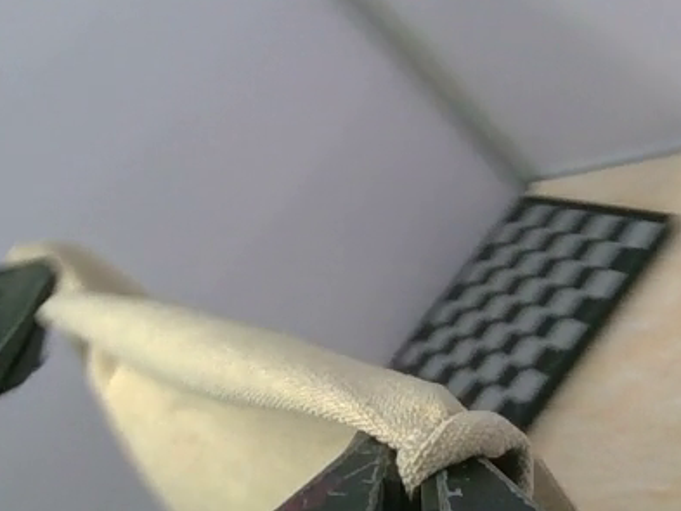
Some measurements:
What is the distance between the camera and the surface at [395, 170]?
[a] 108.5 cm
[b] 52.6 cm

a

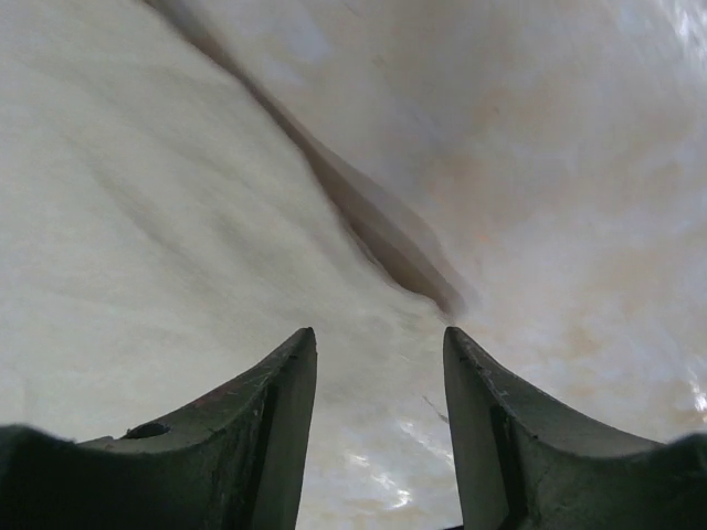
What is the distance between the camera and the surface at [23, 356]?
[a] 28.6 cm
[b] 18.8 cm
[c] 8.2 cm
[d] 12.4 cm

a

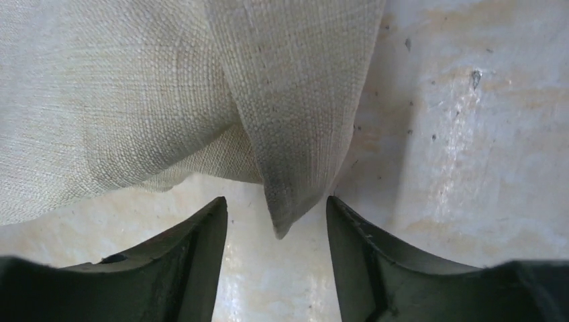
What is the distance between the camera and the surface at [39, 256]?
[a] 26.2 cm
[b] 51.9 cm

a

